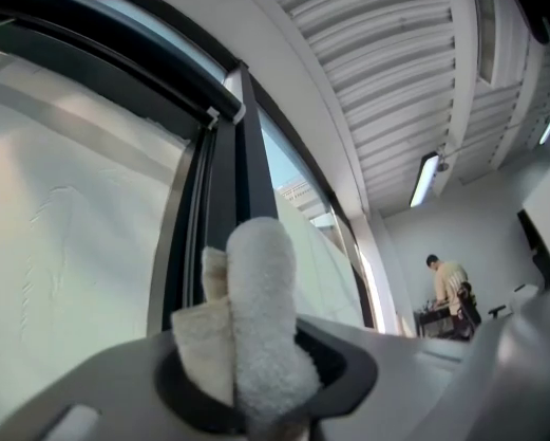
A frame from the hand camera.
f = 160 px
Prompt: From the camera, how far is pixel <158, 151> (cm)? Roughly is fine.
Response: 20 centimetres

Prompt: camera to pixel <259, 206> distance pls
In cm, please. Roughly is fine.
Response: 16 centimetres

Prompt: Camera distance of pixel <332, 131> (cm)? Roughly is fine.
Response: 125 centimetres

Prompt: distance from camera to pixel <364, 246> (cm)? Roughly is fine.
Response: 223 centimetres

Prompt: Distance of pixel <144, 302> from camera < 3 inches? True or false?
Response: false

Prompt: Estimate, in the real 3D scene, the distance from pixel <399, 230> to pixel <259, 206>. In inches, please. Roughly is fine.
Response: 131 inches

